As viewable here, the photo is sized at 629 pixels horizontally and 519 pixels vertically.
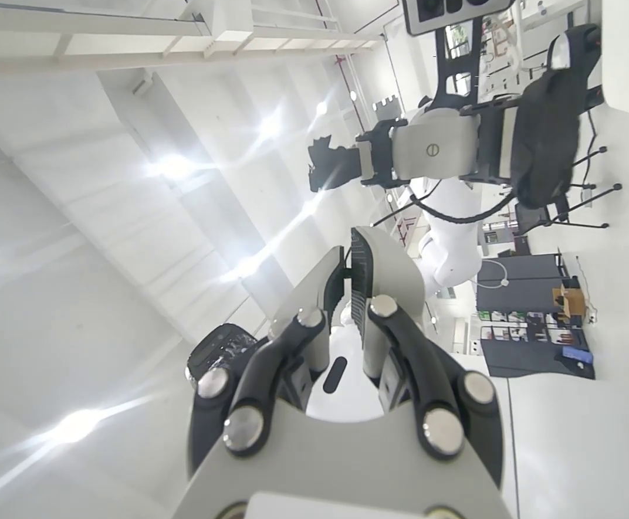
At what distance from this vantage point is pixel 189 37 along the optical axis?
155.35 inches

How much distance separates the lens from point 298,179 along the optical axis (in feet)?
18.219

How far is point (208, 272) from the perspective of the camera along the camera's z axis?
15.794ft

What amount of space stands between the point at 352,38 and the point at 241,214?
504.0 cm

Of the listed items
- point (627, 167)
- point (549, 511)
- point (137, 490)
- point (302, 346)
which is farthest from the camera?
point (137, 490)

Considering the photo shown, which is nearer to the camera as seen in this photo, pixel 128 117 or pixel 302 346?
pixel 302 346

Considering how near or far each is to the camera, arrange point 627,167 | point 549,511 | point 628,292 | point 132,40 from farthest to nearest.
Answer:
point 132,40 > point 628,292 > point 627,167 > point 549,511

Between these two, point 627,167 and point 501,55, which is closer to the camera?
point 627,167

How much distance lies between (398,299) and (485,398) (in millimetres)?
40

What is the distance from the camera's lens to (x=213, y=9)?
383.7 centimetres

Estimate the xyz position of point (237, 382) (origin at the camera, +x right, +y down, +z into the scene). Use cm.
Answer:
(-2.1, 3.4, 7.9)

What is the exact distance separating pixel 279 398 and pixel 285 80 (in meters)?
6.654

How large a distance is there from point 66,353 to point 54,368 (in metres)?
0.187

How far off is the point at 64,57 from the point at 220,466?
17.066ft

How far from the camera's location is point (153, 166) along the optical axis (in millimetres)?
4331

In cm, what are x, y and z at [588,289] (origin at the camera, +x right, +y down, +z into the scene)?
(331.4, 37.0, 280.2)

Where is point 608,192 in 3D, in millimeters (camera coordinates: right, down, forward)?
(2614, -598, 1984)

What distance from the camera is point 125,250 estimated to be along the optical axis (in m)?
4.158

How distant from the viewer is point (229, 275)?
16.400 feet

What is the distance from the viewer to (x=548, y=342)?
3476mm

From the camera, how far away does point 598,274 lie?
96.99 inches

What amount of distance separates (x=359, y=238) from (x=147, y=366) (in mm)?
5117
